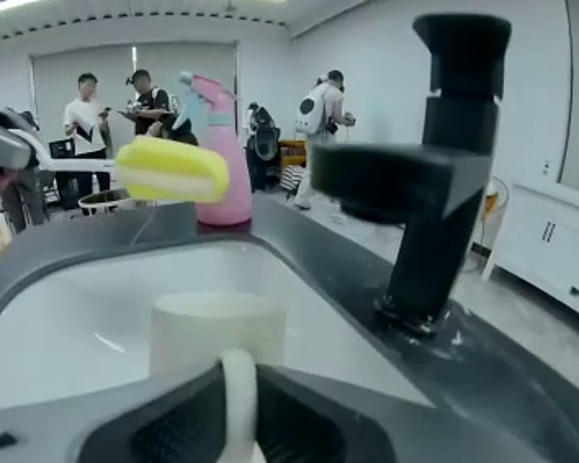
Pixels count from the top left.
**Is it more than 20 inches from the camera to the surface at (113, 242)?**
No

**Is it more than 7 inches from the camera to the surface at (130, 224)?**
Yes

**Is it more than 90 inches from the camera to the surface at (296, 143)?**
Yes

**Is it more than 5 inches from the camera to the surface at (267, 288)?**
Yes

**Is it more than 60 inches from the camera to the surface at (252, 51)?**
Yes

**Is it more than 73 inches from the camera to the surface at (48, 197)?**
Yes

